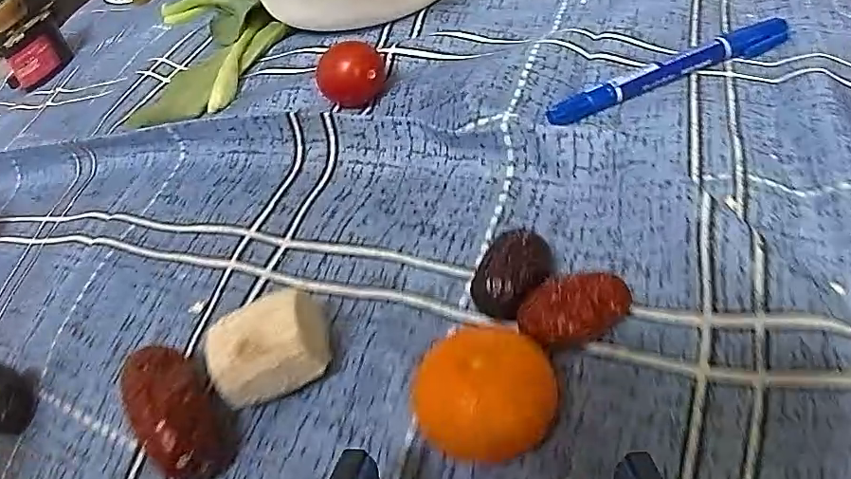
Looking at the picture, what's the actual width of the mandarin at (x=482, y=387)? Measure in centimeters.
3.3 centimetres
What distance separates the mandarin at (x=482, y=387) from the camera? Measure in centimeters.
12.6 centimetres
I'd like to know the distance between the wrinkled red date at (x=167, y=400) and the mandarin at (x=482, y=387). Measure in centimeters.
8.8 centimetres
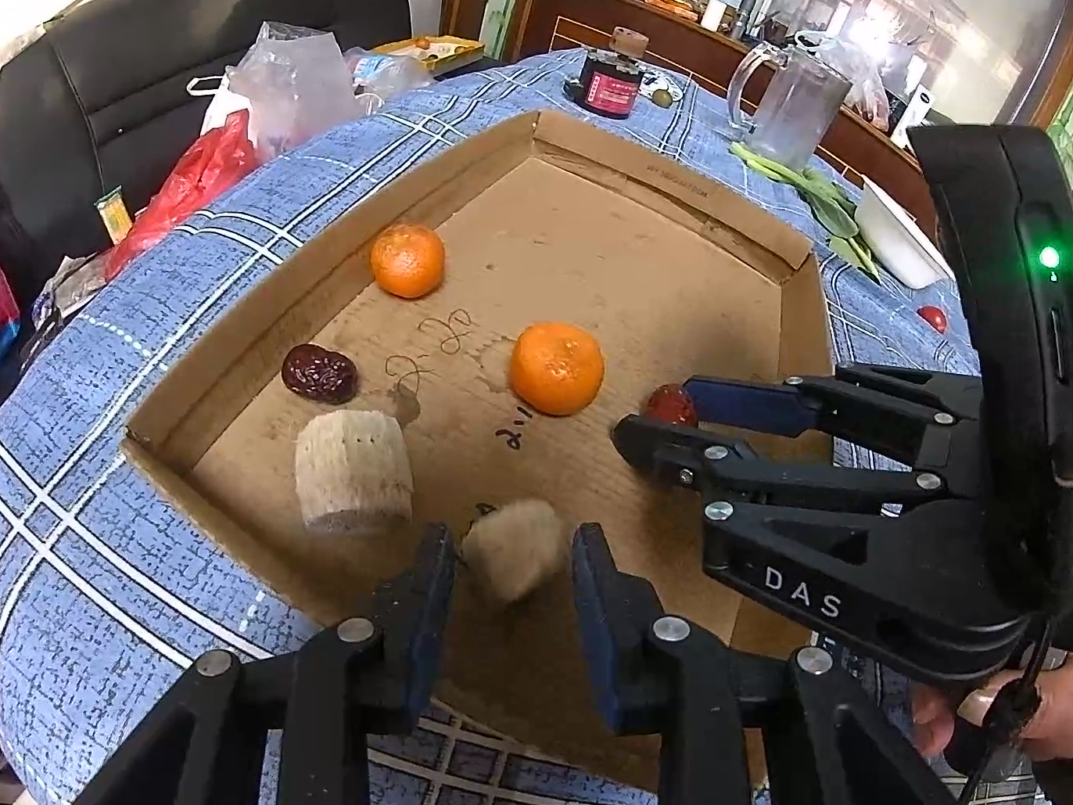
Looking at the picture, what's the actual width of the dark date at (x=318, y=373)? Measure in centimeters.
1.8 centimetres
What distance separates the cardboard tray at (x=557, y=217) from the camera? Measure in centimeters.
25.7 centimetres
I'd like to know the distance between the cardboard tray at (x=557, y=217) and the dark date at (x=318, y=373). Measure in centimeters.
16.9 centimetres
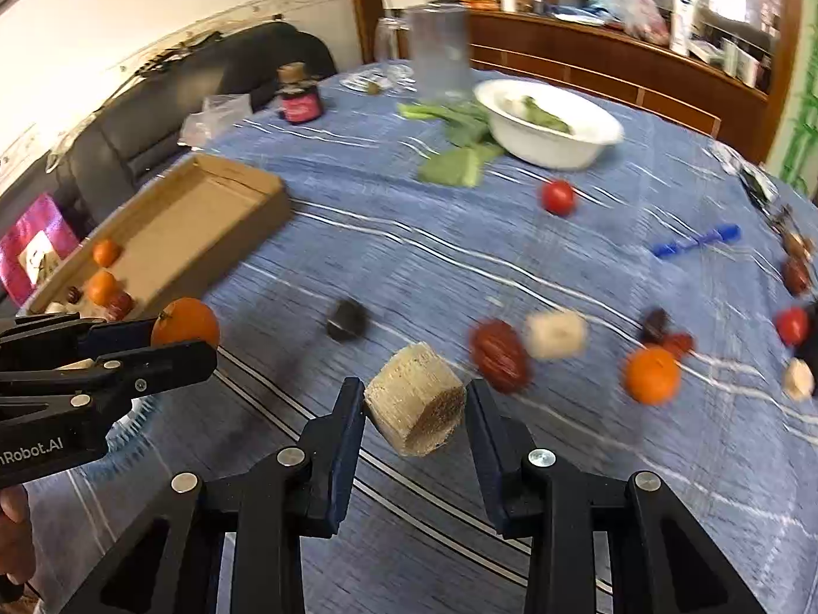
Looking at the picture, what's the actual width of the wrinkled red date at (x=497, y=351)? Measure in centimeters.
2.7 centimetres
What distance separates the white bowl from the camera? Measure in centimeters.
31.5 centimetres
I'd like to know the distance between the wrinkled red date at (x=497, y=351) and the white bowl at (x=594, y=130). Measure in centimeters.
28.0 centimetres
